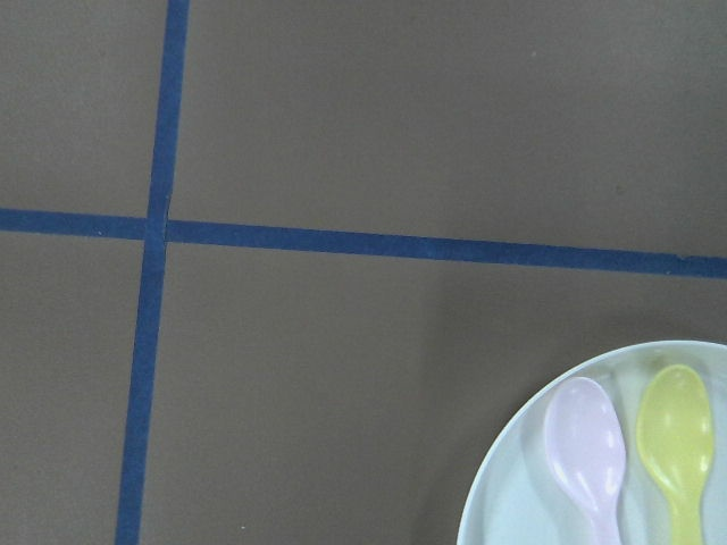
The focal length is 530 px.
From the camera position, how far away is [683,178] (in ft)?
0.79

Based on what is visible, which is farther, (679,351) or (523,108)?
(523,108)

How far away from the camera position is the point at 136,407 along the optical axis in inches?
8.94

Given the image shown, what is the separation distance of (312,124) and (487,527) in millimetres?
190

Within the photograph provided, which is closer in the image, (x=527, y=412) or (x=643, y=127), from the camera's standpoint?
(x=527, y=412)

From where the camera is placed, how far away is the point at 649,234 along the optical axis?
0.24 meters

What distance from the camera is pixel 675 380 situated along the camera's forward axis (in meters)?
0.22

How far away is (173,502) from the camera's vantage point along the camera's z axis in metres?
0.23

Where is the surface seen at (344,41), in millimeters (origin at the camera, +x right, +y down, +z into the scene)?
(-9, -107, 241)

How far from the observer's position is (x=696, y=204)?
0.785 feet

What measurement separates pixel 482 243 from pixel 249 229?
104mm

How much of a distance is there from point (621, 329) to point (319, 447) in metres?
0.14

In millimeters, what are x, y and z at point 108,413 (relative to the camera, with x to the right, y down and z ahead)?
(-110, 59, 227)

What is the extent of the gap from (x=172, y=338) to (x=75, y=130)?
0.337 ft

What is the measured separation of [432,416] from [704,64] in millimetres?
206

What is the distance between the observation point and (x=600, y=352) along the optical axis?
0.769 feet

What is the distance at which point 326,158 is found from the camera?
237 mm

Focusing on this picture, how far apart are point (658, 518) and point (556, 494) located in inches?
1.70

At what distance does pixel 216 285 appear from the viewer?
232mm

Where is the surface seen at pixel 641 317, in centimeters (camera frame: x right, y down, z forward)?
(12.4, 1.9, 23.5)
